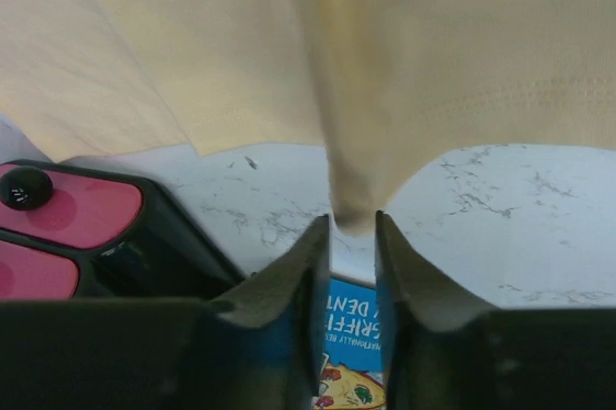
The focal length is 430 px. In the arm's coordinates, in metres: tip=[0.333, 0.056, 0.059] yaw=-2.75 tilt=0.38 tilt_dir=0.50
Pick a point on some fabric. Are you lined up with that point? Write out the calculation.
Fabric: pixel (396, 33)
Where the gripper would land: (385, 148)
Error right in the picture ≈ -0.002 m
Error up in the picture ≈ 0.047 m
Picture right, in the arm's axes = (cos(yaw), sin(yaw)) = (cos(-2.75), sin(-2.75)) = (-0.924, -0.382)
Picture up, in the arm's axes = (-sin(yaw), cos(yaw)) = (0.382, -0.924)
Move = error right × picture right + error up × picture up = -0.002 × (-0.924, -0.382) + 0.047 × (0.382, -0.924) = (0.020, -0.043) m
New position = tip + move = (0.333, 0.056) + (0.020, -0.043) = (0.353, 0.013) m
Distance to move = √(0.020² + (-0.043)²) = 0.047 m
Lined up (within 0.02 m)? 0.047 ≥ 0.02, so no
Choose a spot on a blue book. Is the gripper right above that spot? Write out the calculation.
Blue book: pixel (349, 400)
Where the gripper would land: (385, 148)
Error right in the picture ≈ 0.007 m (as if seen from straight overhead; perspective puts the point's pixel left of the landing spot)
Error up in the picture ≈ -0.172 m
Picture right, in the arm's axes = (cos(yaw), sin(yaw)) = (cos(-2.75), sin(-2.75)) = (-0.924, -0.382)
Picture up, in the arm's axes = (-sin(yaw), cos(yaw)) = (0.382, -0.924)
Move = error right × picture right + error up × picture up = 0.007 × (-0.924, -0.382) + (-0.172) × (0.382, -0.924) = (-0.072, 0.156) m
New position = tip + move = (0.333, 0.056) + (-0.072, 0.156) = (0.261, 0.212) m
Distance to move = √((-0.072)² + 0.156²) = 0.172 m
Lined up (within 0.02 m)? 0.172 ≥ 0.02, so no
